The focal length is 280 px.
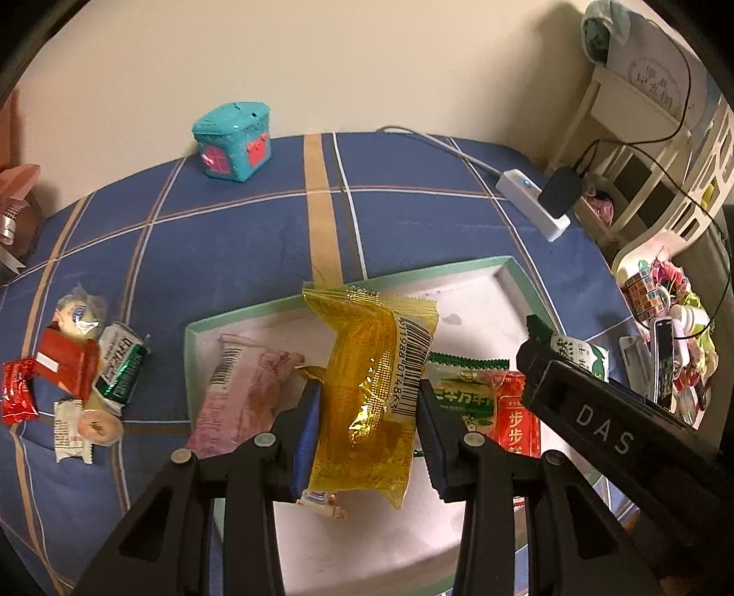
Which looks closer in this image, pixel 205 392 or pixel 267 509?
pixel 267 509

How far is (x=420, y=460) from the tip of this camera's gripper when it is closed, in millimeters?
92

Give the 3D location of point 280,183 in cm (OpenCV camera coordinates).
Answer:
(-10.1, -15.6, 29.8)

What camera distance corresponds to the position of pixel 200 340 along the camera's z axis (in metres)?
0.184

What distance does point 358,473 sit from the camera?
0.336 feet

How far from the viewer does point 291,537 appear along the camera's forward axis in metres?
0.143

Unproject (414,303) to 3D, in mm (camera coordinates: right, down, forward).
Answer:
(24, -6, 143)

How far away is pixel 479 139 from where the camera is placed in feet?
1.387

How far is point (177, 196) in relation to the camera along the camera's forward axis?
277 millimetres

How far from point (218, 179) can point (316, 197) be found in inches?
5.71

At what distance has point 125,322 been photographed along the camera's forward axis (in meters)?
0.197

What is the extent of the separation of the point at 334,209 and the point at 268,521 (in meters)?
0.282

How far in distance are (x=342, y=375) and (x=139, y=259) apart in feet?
0.914

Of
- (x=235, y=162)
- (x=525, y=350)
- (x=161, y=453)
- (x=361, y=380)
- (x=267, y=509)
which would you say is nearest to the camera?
(x=267, y=509)

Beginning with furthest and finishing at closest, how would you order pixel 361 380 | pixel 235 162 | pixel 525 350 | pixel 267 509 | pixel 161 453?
pixel 235 162
pixel 161 453
pixel 525 350
pixel 361 380
pixel 267 509

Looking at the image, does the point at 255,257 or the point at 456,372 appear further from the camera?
the point at 255,257

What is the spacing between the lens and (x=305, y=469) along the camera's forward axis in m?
0.076

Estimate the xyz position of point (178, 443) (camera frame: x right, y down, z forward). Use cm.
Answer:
(-14.2, 9.7, 16.2)

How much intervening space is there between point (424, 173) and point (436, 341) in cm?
24.0

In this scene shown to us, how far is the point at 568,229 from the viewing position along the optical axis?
34.1 centimetres

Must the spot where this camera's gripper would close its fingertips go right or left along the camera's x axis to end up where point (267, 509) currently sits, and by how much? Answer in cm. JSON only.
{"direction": "left", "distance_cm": 2.3}

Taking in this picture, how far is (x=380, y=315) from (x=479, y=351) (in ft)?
0.454

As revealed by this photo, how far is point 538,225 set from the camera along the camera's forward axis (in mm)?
319

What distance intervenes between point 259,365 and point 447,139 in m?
0.460

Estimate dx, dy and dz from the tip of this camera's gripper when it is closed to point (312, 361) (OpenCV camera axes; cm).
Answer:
(-3.9, 0.0, 7.3)

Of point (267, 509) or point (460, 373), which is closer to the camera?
point (267, 509)

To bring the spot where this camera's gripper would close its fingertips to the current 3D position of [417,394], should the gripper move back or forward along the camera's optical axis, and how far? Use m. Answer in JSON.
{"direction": "back", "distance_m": 0.020}
